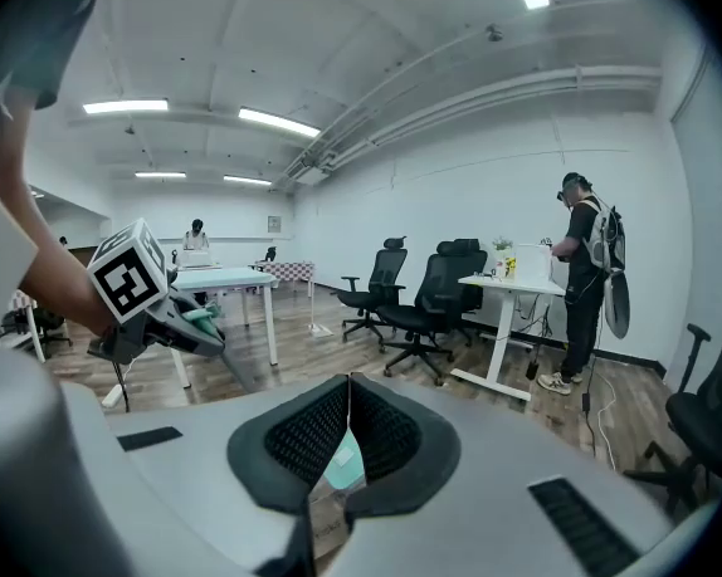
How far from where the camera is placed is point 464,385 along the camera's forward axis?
1.227 m

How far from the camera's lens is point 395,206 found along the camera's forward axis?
297.4 centimetres

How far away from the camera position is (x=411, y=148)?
2575 mm

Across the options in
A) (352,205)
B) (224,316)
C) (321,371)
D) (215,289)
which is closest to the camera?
(215,289)

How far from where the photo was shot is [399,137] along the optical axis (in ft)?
7.628

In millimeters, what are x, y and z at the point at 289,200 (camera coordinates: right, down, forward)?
(-2289, -2859, 5536)

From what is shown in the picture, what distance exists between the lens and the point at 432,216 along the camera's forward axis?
8.299 ft

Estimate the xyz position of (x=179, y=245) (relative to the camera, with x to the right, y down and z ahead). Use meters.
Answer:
(-4.926, -1.133, 3.811)

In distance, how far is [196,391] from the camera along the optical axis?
99.0 centimetres

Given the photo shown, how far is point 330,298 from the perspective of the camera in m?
3.798

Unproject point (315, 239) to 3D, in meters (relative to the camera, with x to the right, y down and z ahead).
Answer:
(-1.251, -1.343, 4.974)

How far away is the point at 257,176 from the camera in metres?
4.281

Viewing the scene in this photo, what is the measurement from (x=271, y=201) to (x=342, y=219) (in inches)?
113.57

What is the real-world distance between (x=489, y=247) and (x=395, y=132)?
2.045m

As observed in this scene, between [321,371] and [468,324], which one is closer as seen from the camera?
[321,371]

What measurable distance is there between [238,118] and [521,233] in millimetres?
4663

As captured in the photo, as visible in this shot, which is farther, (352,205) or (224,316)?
(352,205)

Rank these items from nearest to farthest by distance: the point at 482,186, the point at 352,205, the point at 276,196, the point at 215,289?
the point at 215,289 < the point at 482,186 < the point at 352,205 < the point at 276,196

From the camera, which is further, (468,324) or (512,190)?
(468,324)

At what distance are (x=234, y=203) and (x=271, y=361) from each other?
17.099 feet

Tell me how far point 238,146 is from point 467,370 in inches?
216.11

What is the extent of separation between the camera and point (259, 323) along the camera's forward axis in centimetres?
232.5

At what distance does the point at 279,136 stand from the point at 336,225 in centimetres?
223.5
